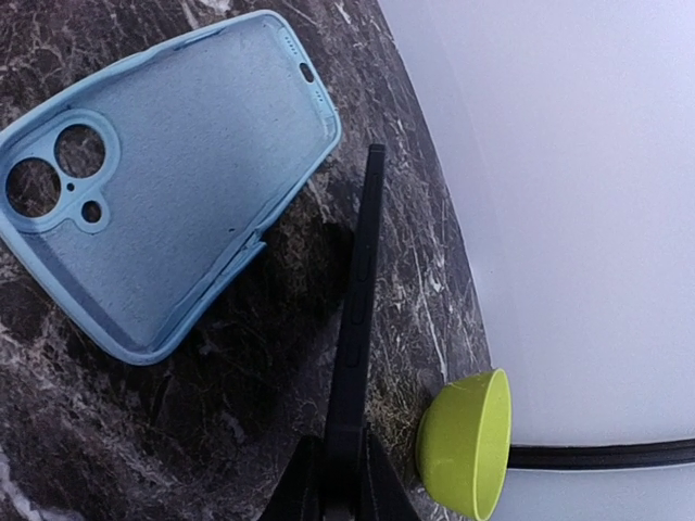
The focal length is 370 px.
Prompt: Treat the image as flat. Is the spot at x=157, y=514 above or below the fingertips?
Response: below

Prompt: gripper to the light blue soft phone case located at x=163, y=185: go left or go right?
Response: left

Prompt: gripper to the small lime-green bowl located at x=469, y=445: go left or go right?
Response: right

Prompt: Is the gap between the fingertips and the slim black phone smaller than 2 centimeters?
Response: no

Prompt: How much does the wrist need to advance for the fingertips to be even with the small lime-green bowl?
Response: 6.2 centimeters

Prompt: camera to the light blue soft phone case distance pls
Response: 10.6 centimeters

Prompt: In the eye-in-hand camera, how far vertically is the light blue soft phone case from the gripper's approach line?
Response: up 6.3 centimeters

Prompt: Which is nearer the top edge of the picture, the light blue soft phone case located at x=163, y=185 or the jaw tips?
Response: the light blue soft phone case located at x=163, y=185

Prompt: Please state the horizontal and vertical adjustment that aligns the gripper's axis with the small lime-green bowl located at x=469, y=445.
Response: right 7.6 centimeters; down 9.0 centimeters

